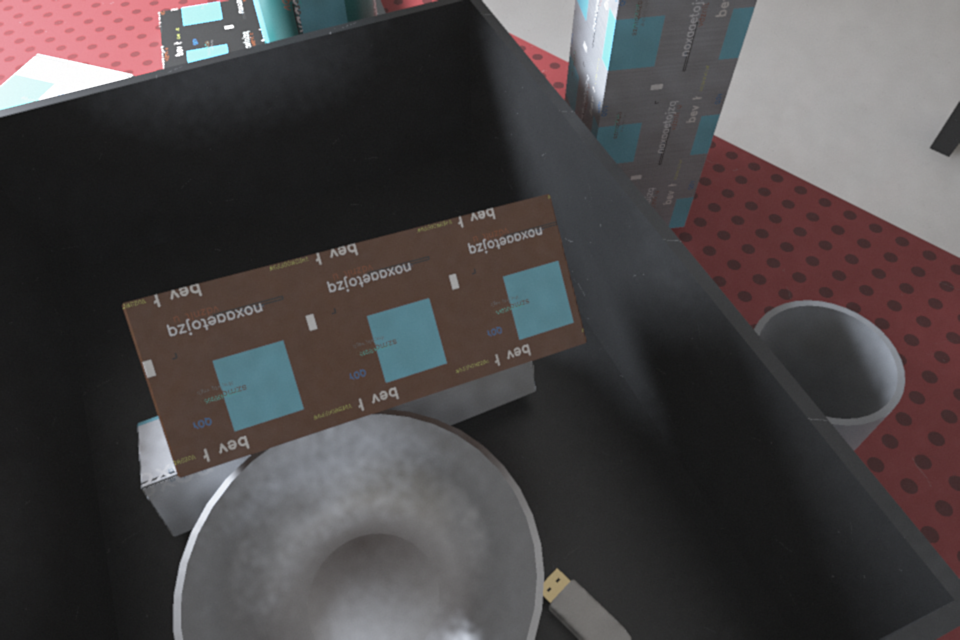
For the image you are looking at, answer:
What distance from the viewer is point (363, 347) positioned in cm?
26.7

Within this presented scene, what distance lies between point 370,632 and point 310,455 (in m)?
0.09

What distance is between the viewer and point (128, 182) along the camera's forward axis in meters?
0.44

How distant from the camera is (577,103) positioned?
1.479ft

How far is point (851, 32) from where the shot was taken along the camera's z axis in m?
2.21

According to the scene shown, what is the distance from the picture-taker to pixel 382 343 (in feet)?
0.89

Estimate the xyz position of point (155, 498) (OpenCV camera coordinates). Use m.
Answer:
(-0.150, 0.082, 0.335)

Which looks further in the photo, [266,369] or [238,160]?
[238,160]

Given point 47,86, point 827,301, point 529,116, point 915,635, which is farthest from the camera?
point 47,86

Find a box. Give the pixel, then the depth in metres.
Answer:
(352, 331), 0.266 metres

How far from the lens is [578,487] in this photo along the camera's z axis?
380 millimetres

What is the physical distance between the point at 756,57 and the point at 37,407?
2.22 m

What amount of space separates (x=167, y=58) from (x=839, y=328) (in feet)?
1.72

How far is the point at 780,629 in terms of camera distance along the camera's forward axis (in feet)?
1.11

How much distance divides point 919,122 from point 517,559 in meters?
2.12

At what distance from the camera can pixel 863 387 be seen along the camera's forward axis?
1.145ft

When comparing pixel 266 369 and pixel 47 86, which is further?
pixel 47 86

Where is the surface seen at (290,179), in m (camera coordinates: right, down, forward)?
(-0.127, -0.094, 0.486)
